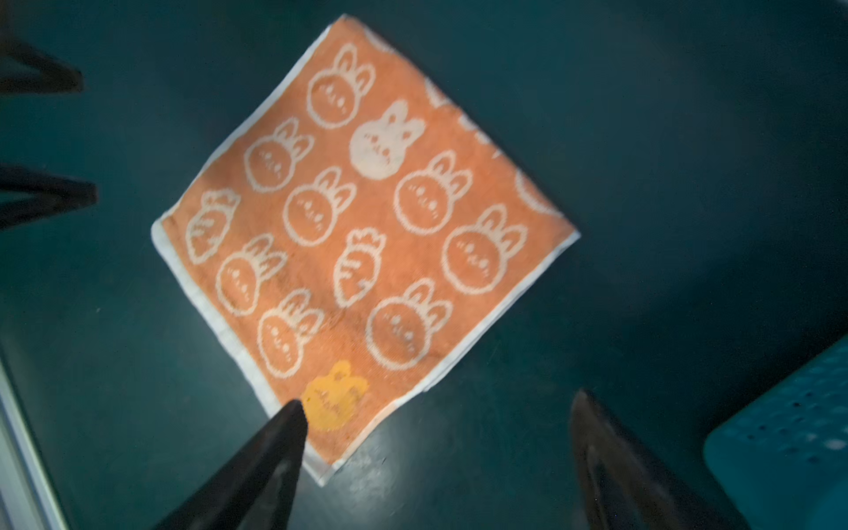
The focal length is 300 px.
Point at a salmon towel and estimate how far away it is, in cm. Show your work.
Location: (357, 232)
Edges: (234, 359), (467, 117)
Size in the image = sqrt((467 - 234)**2 + (359 - 117)**2) = 336 px
Real size ~ 26.6 cm
Distance = focal length * real size / size in the image = 300 * 26.6 / 336 = 23.8 cm
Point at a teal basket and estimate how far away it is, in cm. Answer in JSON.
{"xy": [775, 455], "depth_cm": 14.8}
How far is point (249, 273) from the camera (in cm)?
25.1
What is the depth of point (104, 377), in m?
0.255
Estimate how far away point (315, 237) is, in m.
0.246
